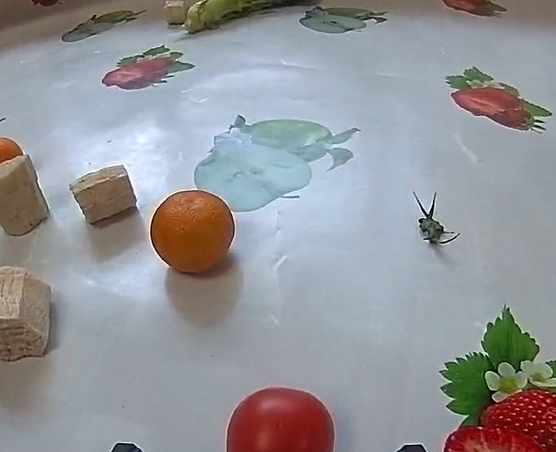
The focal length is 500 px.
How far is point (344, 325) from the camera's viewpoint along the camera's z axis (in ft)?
0.60

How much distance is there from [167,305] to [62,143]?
0.561ft

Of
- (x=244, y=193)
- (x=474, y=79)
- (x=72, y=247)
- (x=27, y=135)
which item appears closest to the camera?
(x=72, y=247)

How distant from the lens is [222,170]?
0.863 feet

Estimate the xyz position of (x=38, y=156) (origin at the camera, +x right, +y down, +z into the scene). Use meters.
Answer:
(-0.153, -0.051, 0.296)

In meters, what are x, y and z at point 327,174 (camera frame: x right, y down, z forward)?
(0.025, -0.027, 0.256)

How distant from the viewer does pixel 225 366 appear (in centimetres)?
17.2

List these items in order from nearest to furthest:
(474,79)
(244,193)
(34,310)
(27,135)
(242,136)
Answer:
(34,310), (244,193), (242,136), (27,135), (474,79)

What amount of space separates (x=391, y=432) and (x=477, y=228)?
0.11m

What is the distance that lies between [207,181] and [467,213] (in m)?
0.13

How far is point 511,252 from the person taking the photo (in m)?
0.21

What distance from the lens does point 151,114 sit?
1.049ft

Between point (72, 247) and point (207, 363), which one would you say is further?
point (72, 247)

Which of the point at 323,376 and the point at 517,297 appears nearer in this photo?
the point at 323,376

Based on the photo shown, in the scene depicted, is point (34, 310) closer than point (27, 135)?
Yes

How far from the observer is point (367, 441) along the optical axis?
0.15 metres

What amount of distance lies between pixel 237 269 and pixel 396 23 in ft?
1.12

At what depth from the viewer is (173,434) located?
0.15 metres

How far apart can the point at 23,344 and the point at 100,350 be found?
0.106ft

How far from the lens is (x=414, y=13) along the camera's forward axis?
1.554 feet

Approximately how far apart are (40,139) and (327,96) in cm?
19.4

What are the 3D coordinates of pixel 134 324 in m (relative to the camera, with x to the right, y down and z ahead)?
(-0.057, 0.038, 0.189)

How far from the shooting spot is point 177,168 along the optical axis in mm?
268
